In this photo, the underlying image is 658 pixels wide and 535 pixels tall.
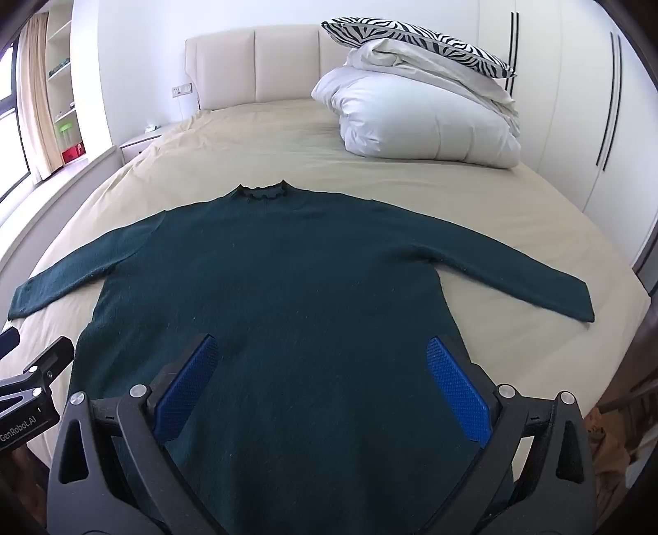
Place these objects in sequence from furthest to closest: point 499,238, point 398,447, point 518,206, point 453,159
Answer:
1. point 453,159
2. point 518,206
3. point 499,238
4. point 398,447

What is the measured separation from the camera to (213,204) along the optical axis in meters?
0.454

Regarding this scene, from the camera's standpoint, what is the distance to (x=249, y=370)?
240mm

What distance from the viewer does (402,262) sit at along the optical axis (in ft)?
1.188

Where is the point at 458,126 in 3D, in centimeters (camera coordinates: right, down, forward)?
(40.8, -41.6, 59.7)

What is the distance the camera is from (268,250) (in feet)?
1.196

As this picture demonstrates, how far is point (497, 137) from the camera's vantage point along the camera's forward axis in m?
0.630

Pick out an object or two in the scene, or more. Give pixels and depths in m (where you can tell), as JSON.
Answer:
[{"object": "dark green long-sleeved sweater", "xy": [284, 296], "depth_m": 0.310}, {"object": "folded white duvet", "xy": [422, 119], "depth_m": 0.584}, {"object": "zebra-print pillow", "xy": [419, 43]}]

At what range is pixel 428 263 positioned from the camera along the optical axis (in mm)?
366

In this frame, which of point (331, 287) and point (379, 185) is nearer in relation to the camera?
point (331, 287)

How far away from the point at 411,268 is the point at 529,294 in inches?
8.69

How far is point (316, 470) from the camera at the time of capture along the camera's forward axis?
0.554 ft

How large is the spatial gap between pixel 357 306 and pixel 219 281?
0.593 ft

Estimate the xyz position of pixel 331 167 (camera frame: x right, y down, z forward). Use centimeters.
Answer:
(2.3, -24.2, 59.5)

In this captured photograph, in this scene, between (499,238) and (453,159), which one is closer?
(499,238)

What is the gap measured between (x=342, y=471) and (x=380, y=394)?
3.39 inches

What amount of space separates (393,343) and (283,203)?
317 mm

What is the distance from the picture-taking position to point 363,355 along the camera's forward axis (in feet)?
0.841
